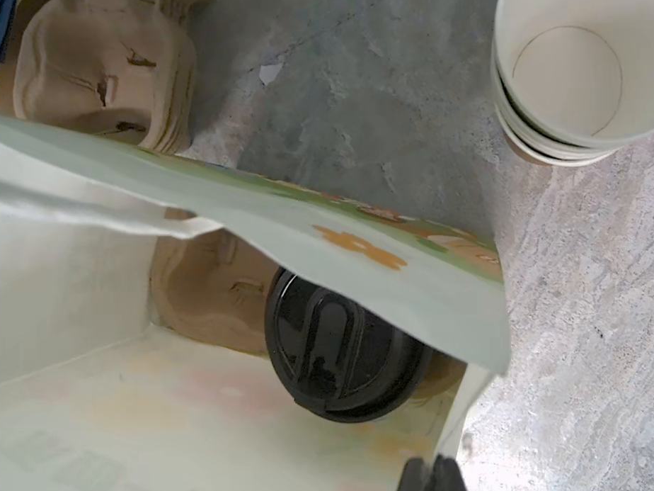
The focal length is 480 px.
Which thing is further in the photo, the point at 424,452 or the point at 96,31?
the point at 96,31

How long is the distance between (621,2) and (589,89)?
0.048m

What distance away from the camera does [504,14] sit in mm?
177

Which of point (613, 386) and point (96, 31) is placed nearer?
point (613, 386)

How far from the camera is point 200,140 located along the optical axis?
40.2cm

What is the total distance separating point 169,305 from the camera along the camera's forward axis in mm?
340

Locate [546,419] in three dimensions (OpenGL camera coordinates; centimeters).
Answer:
(16.0, -11.8, -32.9)

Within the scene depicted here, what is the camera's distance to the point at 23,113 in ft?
1.178

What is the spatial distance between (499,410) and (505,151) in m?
0.179

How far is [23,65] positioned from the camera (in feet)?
1.177

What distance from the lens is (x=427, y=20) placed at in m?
0.348

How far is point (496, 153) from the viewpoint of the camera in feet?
1.100

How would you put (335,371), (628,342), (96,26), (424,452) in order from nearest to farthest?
(335,371) < (424,452) < (628,342) < (96,26)

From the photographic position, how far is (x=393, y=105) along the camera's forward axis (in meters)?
0.357

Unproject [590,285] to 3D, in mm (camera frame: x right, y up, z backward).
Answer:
(192, -28, -318)

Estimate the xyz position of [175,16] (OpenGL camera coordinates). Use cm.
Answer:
(-10.0, 14.9, -35.1)

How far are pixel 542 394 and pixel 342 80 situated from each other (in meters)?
0.266

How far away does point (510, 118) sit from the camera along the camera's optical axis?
21.5 centimetres

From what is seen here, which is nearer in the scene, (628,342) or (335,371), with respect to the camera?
(335,371)

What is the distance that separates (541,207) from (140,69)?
0.311m

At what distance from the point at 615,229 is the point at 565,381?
110mm

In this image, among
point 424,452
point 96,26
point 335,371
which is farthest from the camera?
point 96,26

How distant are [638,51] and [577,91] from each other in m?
0.037
